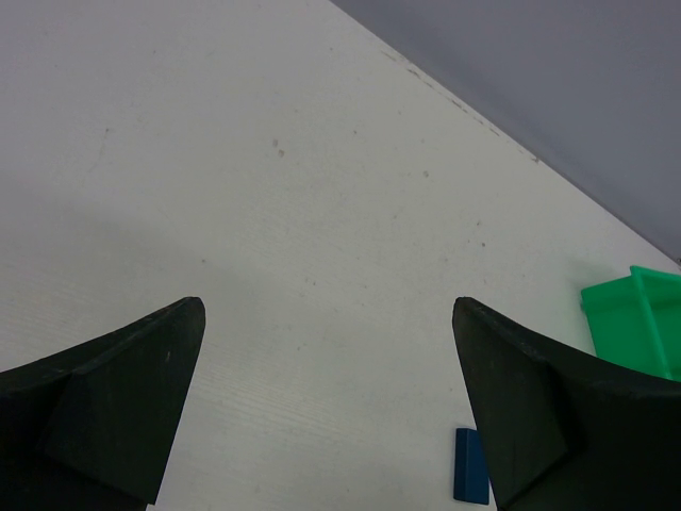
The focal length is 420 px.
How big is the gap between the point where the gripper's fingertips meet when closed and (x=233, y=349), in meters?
0.184

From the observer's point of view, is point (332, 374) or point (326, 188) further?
point (326, 188)

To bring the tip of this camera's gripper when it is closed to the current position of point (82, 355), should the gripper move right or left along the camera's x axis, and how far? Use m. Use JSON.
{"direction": "left", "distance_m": 0.050}

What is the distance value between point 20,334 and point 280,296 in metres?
0.172

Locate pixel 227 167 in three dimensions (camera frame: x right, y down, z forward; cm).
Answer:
(-10.4, -7.9, 35.8)

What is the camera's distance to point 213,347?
0.302 m

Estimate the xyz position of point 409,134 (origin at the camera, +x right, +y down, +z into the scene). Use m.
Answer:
(0.074, -0.150, 0.499)

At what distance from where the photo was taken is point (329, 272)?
376 millimetres

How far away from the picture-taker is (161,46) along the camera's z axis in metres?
0.366

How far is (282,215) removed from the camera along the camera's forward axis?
14.60 inches

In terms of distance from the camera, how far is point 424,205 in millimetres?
471

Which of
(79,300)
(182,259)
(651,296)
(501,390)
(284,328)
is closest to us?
(501,390)

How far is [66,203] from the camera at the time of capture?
28.5cm

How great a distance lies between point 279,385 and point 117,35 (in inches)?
12.68

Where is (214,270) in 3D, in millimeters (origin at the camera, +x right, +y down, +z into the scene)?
(-103, 9, 322)

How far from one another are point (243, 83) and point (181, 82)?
0.059 metres

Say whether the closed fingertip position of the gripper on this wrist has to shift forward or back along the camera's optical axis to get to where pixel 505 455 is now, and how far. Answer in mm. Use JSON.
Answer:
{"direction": "back", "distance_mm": 45}

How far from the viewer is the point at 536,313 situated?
516mm

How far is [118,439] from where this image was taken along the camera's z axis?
0.307 feet

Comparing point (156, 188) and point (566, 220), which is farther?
point (566, 220)

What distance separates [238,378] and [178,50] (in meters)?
0.295

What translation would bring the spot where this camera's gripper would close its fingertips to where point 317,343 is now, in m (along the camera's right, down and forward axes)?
(-0.017, 0.046, 0.198)

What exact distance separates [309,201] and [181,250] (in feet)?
0.418

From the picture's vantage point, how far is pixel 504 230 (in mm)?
532

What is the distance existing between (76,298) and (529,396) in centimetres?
28.1

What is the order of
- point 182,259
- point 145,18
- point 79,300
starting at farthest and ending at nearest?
point 145,18
point 182,259
point 79,300

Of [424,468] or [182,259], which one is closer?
[182,259]
